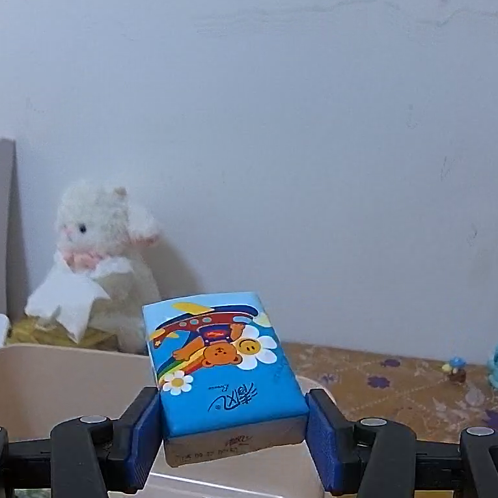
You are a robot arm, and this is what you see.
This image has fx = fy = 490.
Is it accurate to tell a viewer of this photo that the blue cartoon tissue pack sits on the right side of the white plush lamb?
yes
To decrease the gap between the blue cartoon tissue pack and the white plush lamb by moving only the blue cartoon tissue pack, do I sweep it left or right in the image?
left
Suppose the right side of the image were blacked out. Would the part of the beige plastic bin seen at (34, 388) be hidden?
no
